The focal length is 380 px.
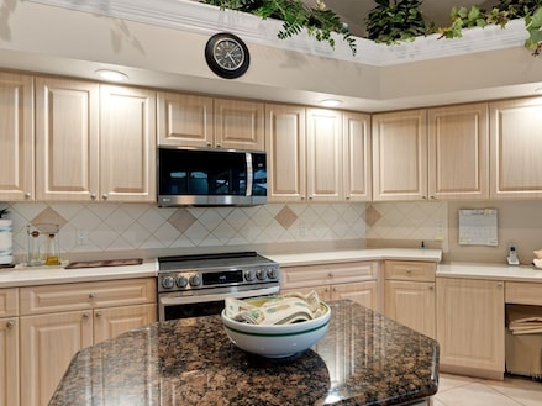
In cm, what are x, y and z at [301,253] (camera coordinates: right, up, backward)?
(31, -49, -355)

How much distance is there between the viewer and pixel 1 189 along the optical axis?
257 centimetres

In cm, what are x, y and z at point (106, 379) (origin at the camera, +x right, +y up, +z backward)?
(-41, -45, -97)

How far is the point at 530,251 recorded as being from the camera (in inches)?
124

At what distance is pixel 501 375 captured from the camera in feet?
8.95

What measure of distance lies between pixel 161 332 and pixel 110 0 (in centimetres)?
216

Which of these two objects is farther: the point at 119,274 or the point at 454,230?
the point at 454,230

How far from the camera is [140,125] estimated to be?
9.42 ft

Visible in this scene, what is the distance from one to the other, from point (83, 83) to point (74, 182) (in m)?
0.68

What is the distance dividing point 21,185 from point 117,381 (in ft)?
6.97

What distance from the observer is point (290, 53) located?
293cm

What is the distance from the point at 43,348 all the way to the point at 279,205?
2098mm

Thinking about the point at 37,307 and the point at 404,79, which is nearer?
the point at 37,307

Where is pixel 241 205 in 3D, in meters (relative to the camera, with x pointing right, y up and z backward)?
(-0.23, -0.03, -3.15)

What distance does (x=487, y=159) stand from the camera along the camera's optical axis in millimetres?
3063

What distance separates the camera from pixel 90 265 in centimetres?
274

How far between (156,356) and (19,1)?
2314 mm

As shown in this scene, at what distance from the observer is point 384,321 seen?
1339 mm

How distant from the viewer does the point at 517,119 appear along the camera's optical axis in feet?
9.73

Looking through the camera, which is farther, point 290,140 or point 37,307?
point 290,140

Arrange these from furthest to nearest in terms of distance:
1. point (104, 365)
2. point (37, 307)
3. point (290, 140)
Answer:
point (290, 140) → point (37, 307) → point (104, 365)

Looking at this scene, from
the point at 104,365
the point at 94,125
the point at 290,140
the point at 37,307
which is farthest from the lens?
the point at 290,140

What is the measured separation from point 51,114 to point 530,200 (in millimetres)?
3801
